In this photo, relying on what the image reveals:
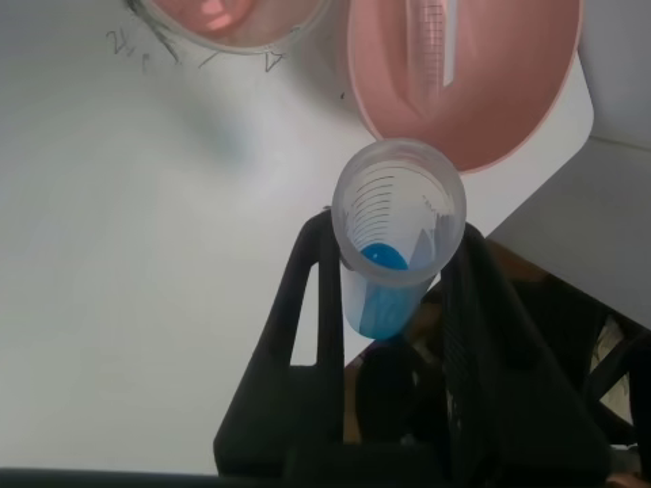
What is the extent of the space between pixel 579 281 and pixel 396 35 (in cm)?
59.5

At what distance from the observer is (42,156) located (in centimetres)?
24.5

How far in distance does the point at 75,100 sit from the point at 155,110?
1.53 inches

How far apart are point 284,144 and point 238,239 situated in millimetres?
71

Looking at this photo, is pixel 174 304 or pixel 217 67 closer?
pixel 217 67

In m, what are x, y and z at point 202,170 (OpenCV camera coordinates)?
(-0.075, -0.045, 0.277)

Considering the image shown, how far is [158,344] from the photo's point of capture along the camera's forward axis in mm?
314

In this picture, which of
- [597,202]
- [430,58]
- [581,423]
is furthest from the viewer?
[597,202]

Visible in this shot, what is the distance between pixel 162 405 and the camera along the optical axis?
0.336 m

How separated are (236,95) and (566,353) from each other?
2.498ft

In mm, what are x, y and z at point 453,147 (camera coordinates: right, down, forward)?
(83, -62, 279)

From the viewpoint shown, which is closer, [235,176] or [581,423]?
[581,423]

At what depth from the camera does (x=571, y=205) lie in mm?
535

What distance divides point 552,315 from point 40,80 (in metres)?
0.883

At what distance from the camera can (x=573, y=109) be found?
36.8cm

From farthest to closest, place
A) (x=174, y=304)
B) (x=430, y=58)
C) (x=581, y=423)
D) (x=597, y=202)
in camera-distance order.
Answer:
(x=597, y=202)
(x=174, y=304)
(x=430, y=58)
(x=581, y=423)

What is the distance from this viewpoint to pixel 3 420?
295 millimetres

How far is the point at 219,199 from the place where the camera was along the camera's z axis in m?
0.288

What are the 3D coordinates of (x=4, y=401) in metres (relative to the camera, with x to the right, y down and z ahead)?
(-0.204, 0.101, 0.290)

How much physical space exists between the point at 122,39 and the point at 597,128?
0.389 metres

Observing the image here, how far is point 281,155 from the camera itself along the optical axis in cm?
29.2

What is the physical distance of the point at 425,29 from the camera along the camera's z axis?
26.2 cm

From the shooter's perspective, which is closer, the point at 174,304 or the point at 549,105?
the point at 549,105
